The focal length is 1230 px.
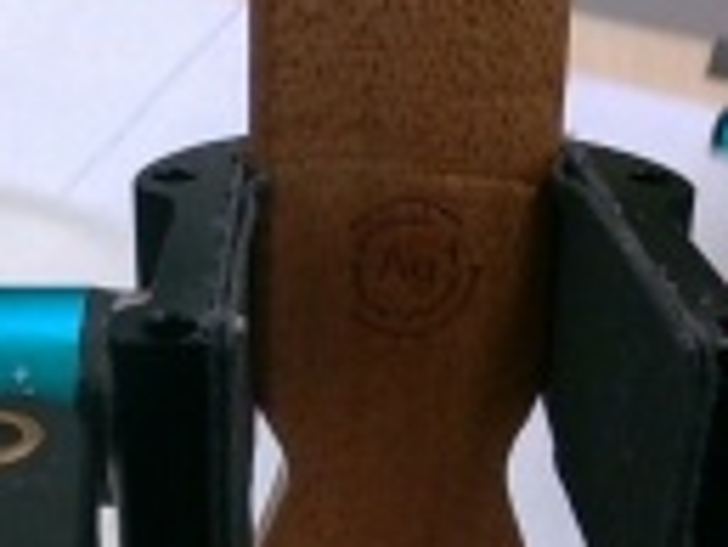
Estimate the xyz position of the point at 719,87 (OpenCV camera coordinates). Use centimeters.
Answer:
(17.9, -9.5, 63.0)

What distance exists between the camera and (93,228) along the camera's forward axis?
1.444ft

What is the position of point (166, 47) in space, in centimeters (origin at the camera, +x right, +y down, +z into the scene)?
(-9.5, -10.8, 57.6)

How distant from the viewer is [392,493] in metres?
0.10

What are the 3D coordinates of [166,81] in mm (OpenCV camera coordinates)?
(-91, -88, 551)

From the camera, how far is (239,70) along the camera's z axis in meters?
0.56

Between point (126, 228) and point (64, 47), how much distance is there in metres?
0.16

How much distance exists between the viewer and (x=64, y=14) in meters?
0.59

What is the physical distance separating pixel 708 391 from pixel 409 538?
0.04 m

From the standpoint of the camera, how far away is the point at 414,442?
99mm

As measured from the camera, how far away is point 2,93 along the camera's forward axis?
1.733ft

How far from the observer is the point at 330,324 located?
9.7cm

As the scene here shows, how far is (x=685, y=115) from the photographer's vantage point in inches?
22.60

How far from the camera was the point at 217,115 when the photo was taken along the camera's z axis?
53.2 centimetres
